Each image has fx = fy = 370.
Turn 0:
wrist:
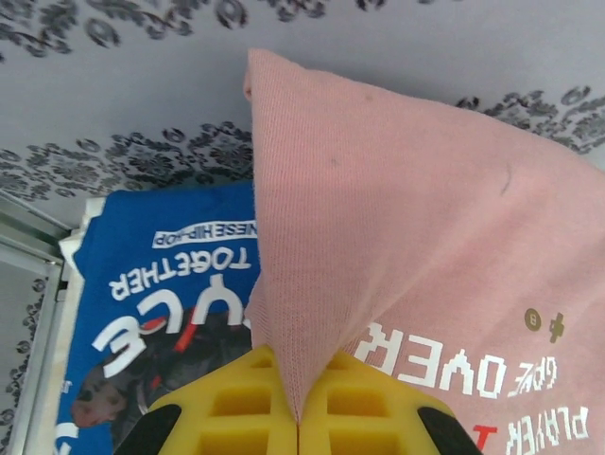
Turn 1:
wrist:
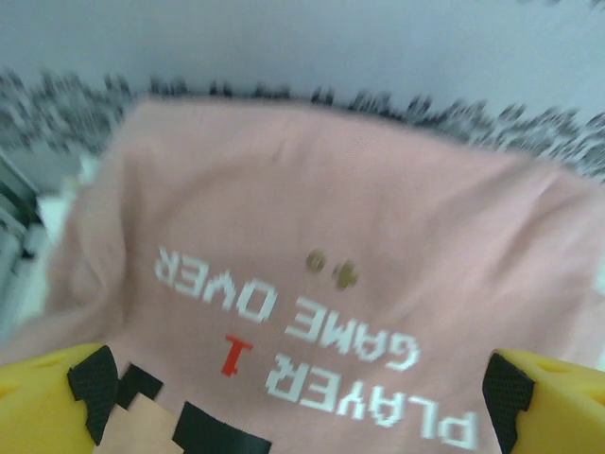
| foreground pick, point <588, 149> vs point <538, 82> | point <538, 82> |
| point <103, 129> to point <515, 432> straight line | 10 in |
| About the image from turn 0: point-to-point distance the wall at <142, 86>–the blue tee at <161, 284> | 4 in |
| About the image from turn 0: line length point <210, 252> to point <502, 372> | 6 in |
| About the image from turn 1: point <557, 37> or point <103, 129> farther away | point <103, 129> |
